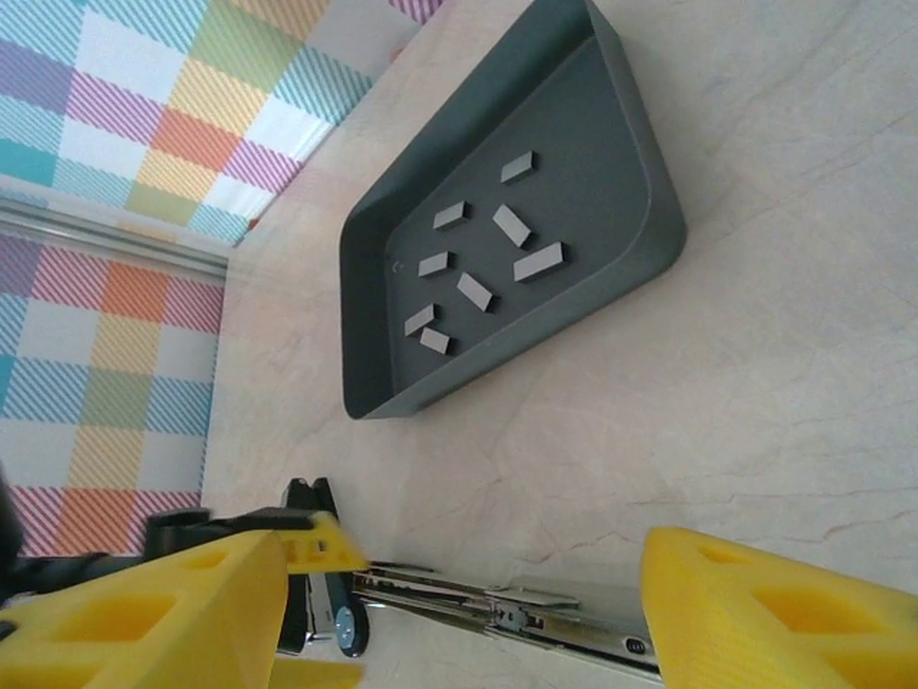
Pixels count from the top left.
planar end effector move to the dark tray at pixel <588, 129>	Right 0.076 metres and up 0.041 metres
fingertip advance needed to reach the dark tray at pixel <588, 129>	0.281 metres
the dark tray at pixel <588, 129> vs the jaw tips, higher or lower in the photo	Higher
